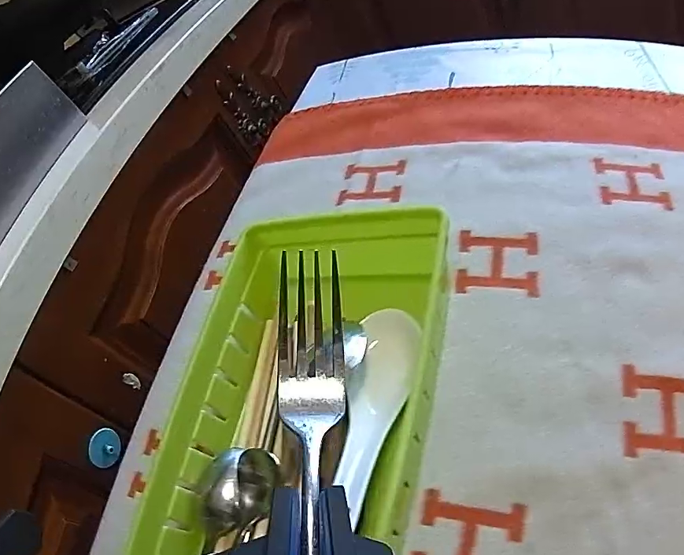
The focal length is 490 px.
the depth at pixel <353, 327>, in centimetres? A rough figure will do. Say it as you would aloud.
twenty-five centimetres
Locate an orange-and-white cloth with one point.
<637, 319>
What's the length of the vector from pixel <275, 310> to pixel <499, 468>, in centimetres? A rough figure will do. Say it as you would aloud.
sixteen centimetres
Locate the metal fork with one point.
<312, 398>
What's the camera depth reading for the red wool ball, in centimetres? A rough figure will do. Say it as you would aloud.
not visible
